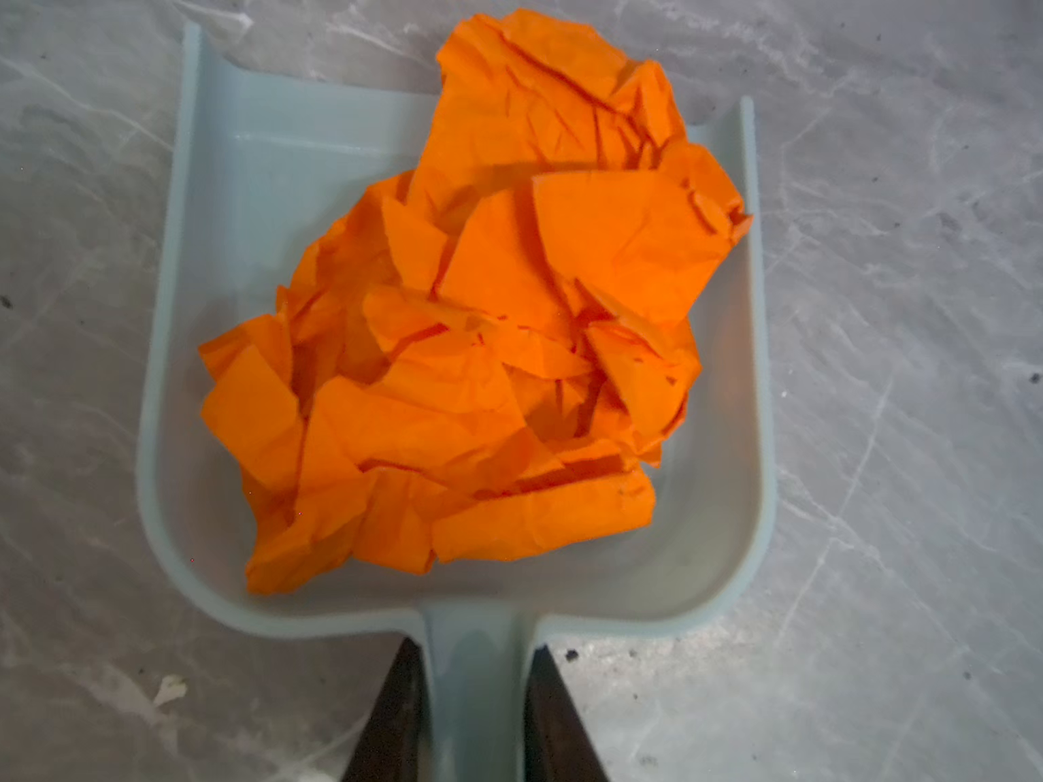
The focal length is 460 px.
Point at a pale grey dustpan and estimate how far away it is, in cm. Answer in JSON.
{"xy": [282, 145], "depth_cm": 10.8}
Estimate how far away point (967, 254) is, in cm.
12.8
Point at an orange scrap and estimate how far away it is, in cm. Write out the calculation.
Position in the image: (450, 398)
Edge pixels: (309, 578), (679, 115)
Span in the image = √((679 - 309)² + (578 - 115)²) = 593 px
Physical span ≈ 11.4 cm
Distance from the camera = focal length × physical span / span in the image = 460 × 11.4 / 593 = 8.8 cm
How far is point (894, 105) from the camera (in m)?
0.128
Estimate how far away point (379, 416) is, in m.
0.084
